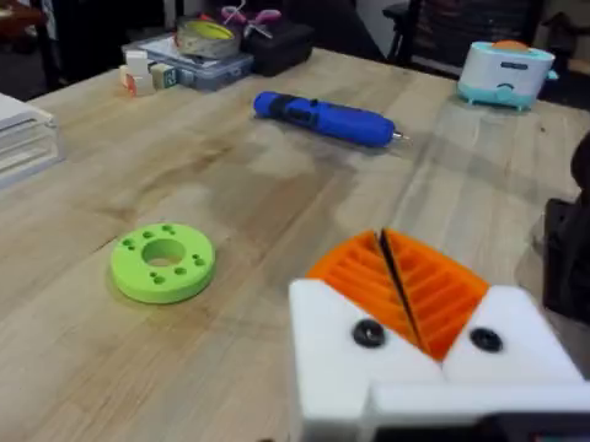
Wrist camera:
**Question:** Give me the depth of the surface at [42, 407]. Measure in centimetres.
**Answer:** Roughly 28.1 cm from the viewpoint.

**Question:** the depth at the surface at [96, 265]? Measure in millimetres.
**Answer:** Looks like 387 mm.

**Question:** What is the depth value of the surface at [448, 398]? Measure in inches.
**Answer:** The depth is 3.4 in.

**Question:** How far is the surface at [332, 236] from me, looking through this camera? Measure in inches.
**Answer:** About 18.2 in from the camera.

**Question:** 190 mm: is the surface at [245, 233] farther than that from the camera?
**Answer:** Yes.

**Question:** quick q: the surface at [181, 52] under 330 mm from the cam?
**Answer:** No.

